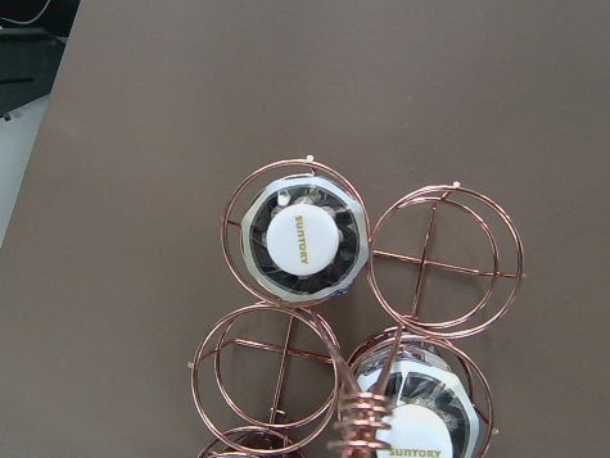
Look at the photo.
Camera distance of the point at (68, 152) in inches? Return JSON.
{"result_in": 19.0}
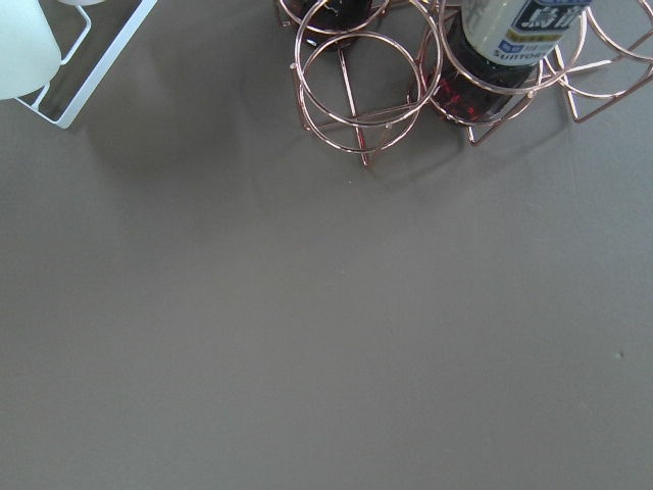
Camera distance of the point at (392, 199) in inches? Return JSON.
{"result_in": 15.4}
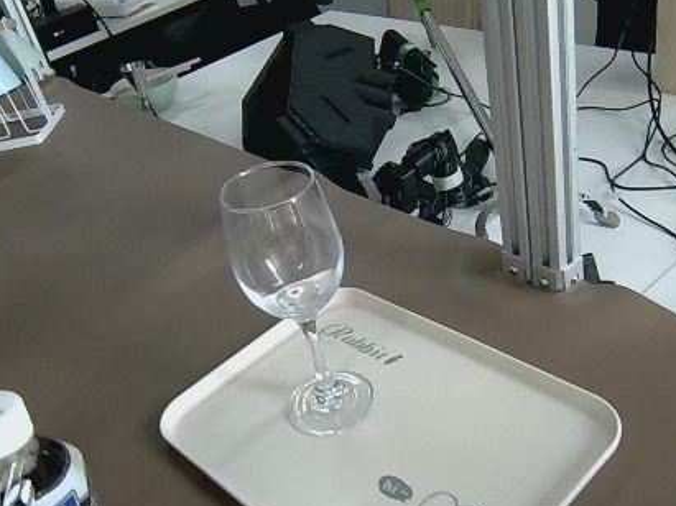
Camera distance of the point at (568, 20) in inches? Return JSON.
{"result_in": 21.2}
